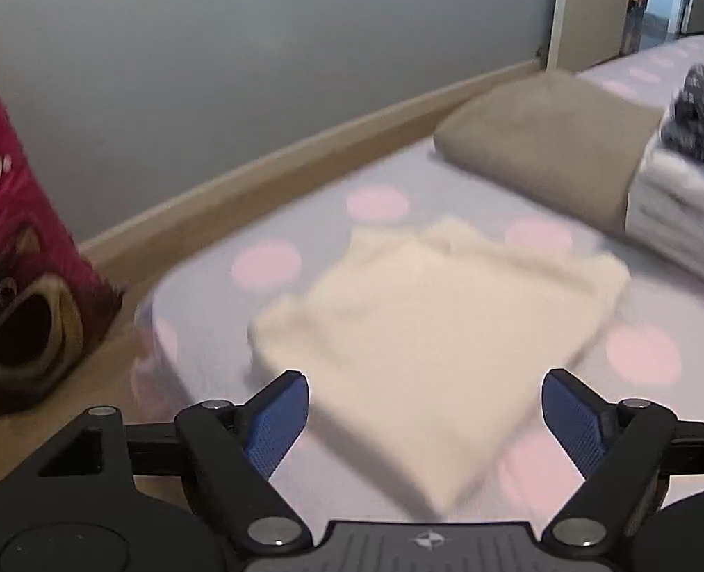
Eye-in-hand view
[request] Check if the spot at column 65, row 7 is closer to camera than the cream garment seen at column 433, row 328. (Use not visible if it's out of view.)
[reply] No
[request] How far away from the viewer does the bed seen at column 669, row 356 sit? Report lengths in centimetres. No need to be exact. (Use not visible if it's out of view.)
[reply] 40
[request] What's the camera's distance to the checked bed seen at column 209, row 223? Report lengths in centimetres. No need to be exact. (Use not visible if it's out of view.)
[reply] not visible
